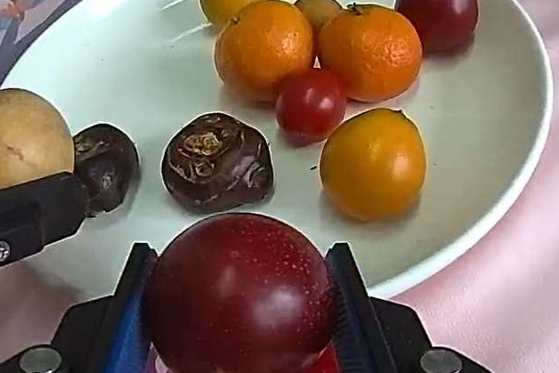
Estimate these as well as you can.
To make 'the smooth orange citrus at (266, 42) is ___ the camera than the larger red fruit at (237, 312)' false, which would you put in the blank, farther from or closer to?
closer to
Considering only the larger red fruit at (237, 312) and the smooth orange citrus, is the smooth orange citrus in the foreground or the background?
the background
